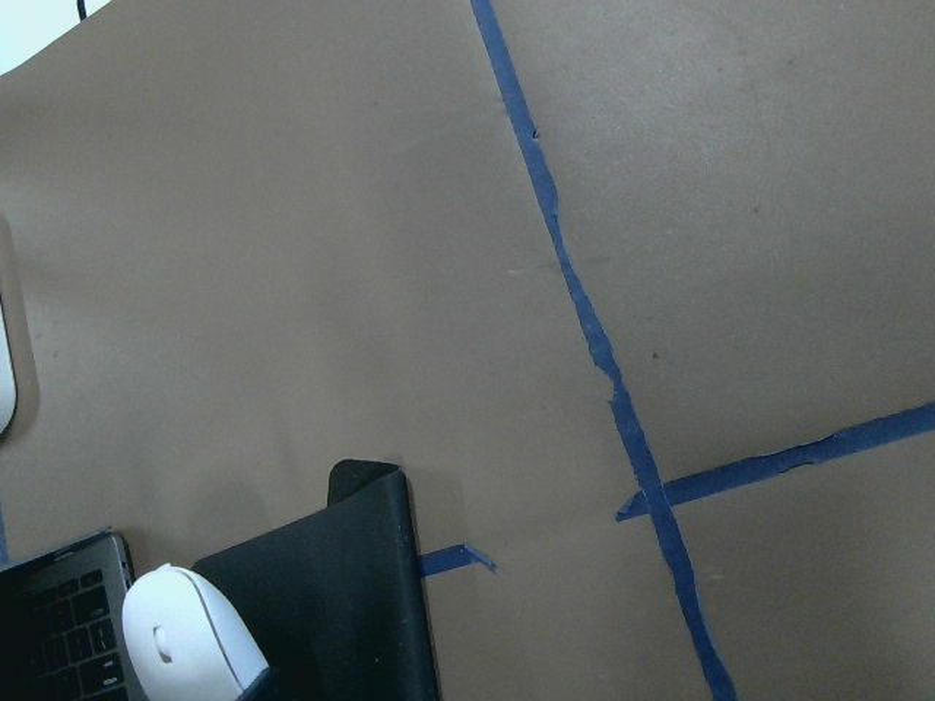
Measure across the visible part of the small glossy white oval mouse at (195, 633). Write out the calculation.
Real span ≈ 5.0 cm
Edges: (134, 670), (234, 610)
Span in pixels = √((234 - 134)² + (670 - 610)²) = 117 px
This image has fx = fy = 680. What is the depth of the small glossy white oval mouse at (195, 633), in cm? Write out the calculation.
Distance = focal length · real span / span in pixels = 680 · 5.0 / 117 = 29.1 cm
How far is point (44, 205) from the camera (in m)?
0.447
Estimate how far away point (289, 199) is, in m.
0.376
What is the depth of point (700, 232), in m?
0.295
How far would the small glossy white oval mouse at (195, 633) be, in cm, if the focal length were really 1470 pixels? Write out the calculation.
Distance = focal length · real span / span in pixels = 1470 · 5.0 / 117 = 62.8 cm
